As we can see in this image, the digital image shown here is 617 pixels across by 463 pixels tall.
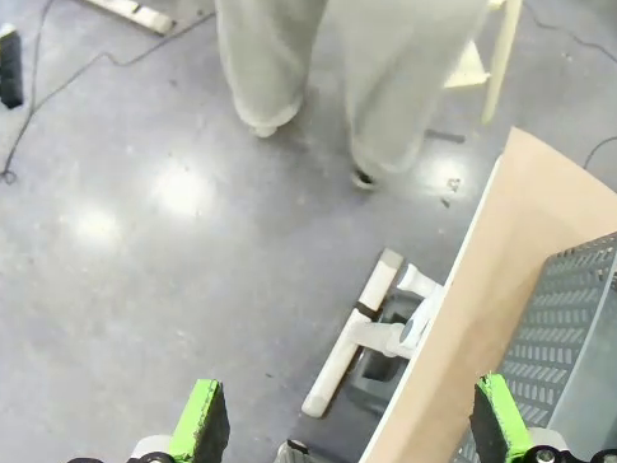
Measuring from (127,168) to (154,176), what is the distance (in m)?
0.09

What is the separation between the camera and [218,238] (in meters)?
1.26

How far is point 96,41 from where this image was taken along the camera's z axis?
52.72 inches

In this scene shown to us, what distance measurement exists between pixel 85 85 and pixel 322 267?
944mm

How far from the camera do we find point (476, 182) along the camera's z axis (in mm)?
1354

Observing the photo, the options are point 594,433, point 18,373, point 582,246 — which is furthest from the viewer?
point 18,373

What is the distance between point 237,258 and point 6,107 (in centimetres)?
94.3

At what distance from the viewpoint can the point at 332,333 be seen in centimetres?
124.8

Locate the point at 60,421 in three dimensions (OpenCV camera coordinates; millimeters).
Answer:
(-742, 554, 1148)

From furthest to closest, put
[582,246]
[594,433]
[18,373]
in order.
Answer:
[18,373]
[594,433]
[582,246]

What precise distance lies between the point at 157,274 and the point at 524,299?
1.04 meters

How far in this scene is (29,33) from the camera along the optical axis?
1330 millimetres

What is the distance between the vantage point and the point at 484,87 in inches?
55.93

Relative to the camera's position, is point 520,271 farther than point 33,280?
No

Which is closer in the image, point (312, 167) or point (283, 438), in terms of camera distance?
point (283, 438)

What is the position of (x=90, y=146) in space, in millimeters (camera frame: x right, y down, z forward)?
(-662, -258, 1281)

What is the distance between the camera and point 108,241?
124.2 centimetres

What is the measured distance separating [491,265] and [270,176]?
3.109 ft

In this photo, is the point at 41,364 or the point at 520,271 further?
the point at 41,364

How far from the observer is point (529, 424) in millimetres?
304

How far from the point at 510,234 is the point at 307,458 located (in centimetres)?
87.1

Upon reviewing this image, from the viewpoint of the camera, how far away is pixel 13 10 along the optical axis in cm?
134.3

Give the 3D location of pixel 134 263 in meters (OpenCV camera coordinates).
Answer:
(-0.493, 0.089, 1.238)
